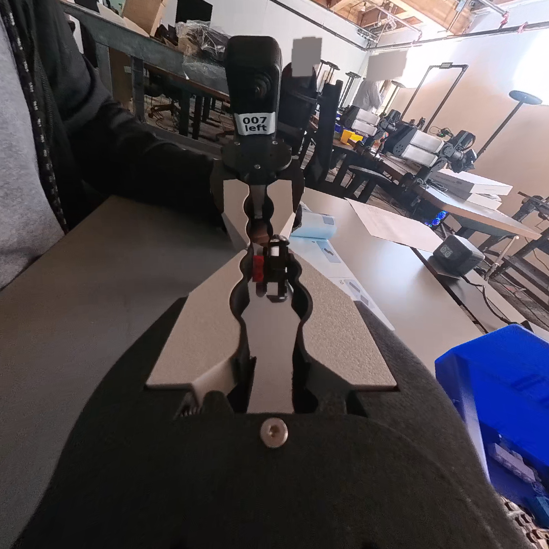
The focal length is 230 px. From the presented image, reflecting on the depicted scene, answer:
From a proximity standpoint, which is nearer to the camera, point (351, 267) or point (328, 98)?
point (351, 267)

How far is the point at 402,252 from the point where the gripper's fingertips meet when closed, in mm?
449

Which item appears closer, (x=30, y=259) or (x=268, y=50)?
(x=268, y=50)

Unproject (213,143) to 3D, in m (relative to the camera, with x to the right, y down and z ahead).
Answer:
(-0.772, -1.654, 2.912)

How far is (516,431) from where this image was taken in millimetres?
225

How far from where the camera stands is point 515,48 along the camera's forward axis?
3368 mm

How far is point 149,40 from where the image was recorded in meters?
1.30

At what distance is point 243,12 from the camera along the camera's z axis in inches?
188.68

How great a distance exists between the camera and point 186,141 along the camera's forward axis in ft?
6.48

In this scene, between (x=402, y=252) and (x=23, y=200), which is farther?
(x=402, y=252)

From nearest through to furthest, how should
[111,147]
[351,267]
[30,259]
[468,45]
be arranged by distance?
1. [30,259]
2. [111,147]
3. [351,267]
4. [468,45]

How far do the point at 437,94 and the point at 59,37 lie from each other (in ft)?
17.60

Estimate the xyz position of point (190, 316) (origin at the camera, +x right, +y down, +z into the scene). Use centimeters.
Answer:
(-3.1, 1.5, 8.5)

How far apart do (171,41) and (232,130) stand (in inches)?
68.07

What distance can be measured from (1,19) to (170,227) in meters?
0.20

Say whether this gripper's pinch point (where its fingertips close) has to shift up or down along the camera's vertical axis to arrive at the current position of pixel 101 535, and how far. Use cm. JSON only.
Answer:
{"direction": "down", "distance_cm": 5.7}

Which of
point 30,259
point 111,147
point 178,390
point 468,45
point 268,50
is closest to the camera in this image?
point 178,390

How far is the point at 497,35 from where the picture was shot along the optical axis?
3.60m

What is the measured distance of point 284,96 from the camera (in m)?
2.32

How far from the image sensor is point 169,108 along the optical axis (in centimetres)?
300.7

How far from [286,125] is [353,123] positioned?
1400 mm

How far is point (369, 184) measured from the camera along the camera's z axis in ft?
6.80

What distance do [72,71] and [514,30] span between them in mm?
5916

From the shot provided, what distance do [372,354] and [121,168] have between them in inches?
14.60

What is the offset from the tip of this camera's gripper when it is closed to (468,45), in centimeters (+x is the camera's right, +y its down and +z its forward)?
(335.3, -393.5, 382.6)

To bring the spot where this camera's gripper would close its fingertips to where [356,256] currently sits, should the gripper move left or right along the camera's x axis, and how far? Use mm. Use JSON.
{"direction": "right", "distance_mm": 152}

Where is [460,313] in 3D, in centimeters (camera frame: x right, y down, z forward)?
(31.6, 6.6, 39.0)
